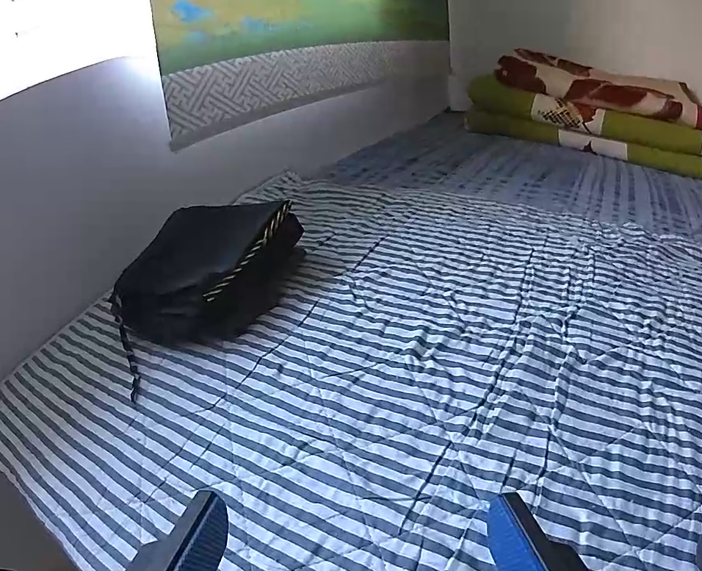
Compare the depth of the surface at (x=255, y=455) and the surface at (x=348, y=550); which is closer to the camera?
The surface at (x=348, y=550)
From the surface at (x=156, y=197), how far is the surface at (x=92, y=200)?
5.5 inches
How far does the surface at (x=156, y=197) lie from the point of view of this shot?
32.5 inches
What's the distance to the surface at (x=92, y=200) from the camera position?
27.8 inches
